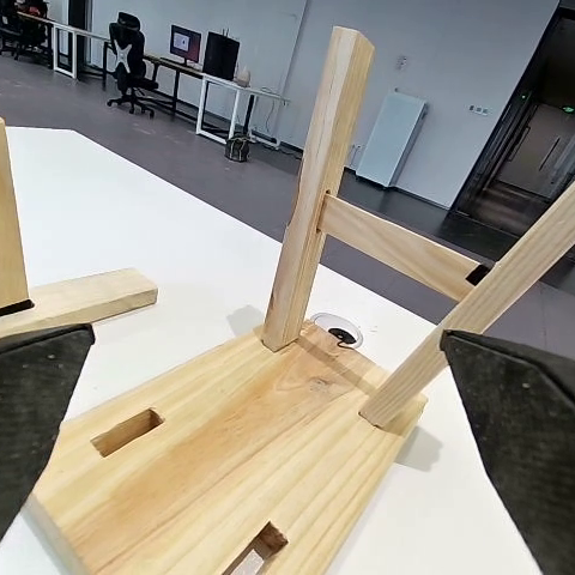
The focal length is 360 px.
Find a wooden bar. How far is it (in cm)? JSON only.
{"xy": [350, 53], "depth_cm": 21.0}
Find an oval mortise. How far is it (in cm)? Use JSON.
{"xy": [137, 425], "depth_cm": 20.3}
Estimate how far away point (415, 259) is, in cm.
22.8
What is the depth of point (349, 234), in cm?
25.1
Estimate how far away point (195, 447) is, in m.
0.195
